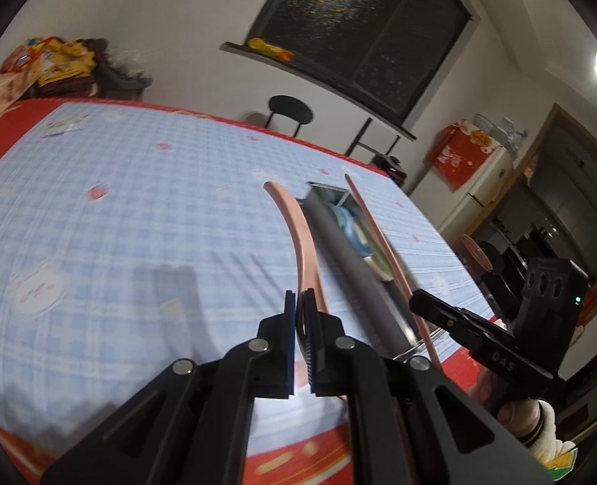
**Question:** How far from the camera would you say the pink spoon located at (303, 246) is? (in m) No need to be exact.
**Answer:** 0.14 m

**Question:** Do you think the spot at (310, 169) or the spot at (458, 128) is closer to the camera?
**Answer:** the spot at (310, 169)

**Question:** distance from camera to the spot at (370, 47)? (in m) No need to be exact.
**Answer:** 1.15 m

**Question:** Estimate how far from the lens the spot at (147, 179) is. (in m) No need to be exact.
**Answer:** 0.26 m

**Question:** What's the as-the-crow-flies distance from the spot at (308, 109) to the pink spoon located at (303, 246)? (in m) No need to be exact.
**Answer:** 1.16 m

**Question:** I'd like the distance from the camera to the spot at (436, 179). (in m) No need to be exact.
**Answer:** 1.76 m

**Question:** is the camera less than 0.4 m away from the spot at (251, 271)
**Answer:** yes

**Question:** Find the depth of the spot at (308, 109). (in m) No need to be exact.
**Answer:** 1.08 m

